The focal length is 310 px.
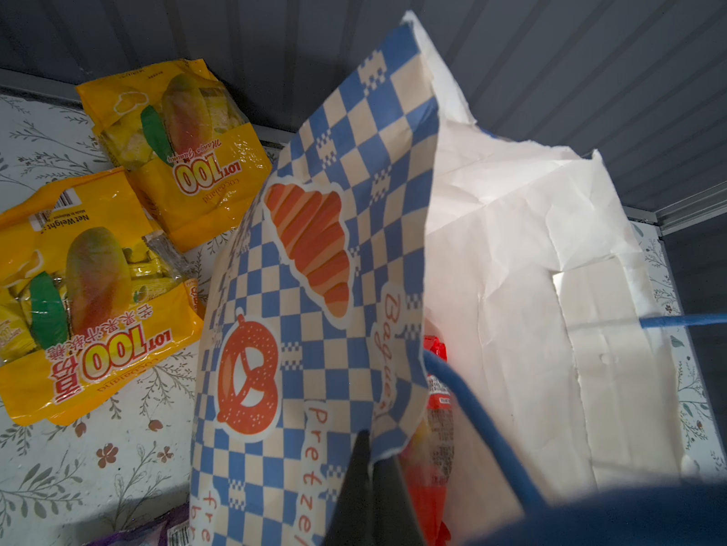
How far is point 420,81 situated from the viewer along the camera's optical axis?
94mm

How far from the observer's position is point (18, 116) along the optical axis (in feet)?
1.092

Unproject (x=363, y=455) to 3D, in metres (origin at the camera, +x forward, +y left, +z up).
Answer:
(0.081, 0.000, -0.045)

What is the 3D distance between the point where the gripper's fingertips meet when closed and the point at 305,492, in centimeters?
5.9

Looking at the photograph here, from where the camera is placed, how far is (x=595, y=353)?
0.191 m

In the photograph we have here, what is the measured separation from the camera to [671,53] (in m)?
0.323

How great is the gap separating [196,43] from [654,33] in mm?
477

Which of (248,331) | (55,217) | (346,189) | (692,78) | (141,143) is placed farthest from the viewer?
(692,78)

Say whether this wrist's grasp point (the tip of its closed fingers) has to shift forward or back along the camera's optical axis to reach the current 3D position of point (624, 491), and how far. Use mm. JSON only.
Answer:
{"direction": "back", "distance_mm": 20}

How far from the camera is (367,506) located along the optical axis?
0.066m

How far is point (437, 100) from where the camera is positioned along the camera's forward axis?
0.312ft

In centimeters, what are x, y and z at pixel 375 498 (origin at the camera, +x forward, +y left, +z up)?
(6.8, -0.3, -4.7)

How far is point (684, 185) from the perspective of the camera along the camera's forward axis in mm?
535

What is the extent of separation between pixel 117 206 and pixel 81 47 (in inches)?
8.15

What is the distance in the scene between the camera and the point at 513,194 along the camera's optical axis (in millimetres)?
207

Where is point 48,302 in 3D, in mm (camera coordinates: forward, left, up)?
(244, 243, -21)

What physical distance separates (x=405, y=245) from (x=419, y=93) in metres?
0.045

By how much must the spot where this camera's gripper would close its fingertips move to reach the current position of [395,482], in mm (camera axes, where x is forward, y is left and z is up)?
(-23, -6, 5)

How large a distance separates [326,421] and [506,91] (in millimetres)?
408

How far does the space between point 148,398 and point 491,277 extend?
1.077ft

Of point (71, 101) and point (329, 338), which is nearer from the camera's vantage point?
point (329, 338)

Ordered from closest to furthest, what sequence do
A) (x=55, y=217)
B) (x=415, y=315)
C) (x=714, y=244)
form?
1. (x=415, y=315)
2. (x=55, y=217)
3. (x=714, y=244)

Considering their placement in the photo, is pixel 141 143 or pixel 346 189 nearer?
pixel 346 189

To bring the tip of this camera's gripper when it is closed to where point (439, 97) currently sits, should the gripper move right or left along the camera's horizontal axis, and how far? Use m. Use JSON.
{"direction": "right", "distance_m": 0.023}

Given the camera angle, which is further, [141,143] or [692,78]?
[692,78]

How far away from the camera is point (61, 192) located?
0.267m

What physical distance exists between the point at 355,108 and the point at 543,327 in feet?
0.637
